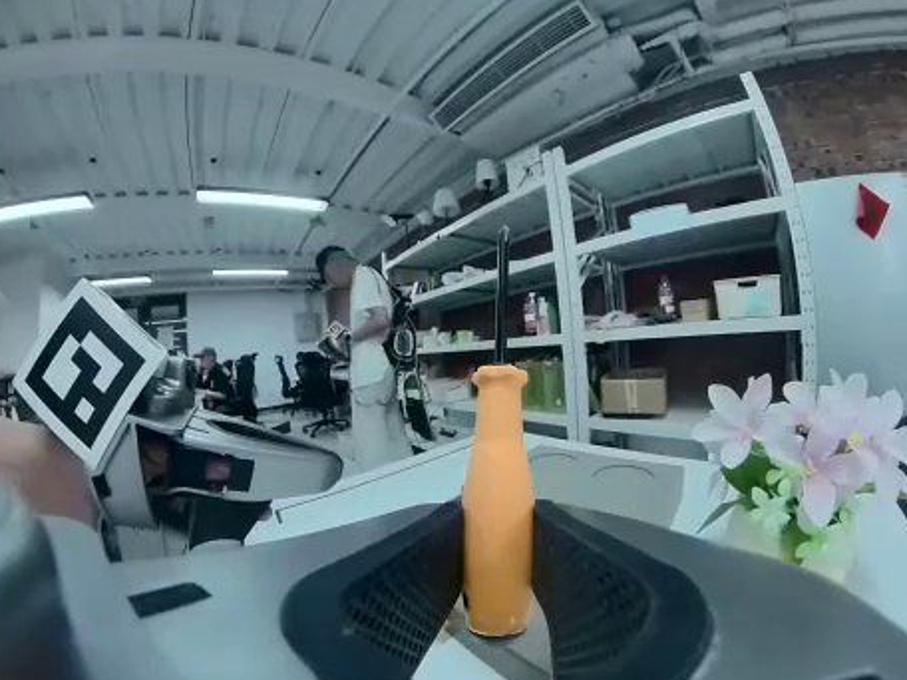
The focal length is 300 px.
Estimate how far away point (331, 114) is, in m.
1.730
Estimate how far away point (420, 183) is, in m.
3.029
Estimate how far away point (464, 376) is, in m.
2.323
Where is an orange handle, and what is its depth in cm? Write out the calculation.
Location: (498, 486)
Endpoints: (464, 501), (534, 501)
Apparent size = 534 - 464 = 70 px
Actual size ≈ 2.5 cm
Distance = focal length × actual size / apparent size = 300 × 2.5 / 70 = 10.7 cm
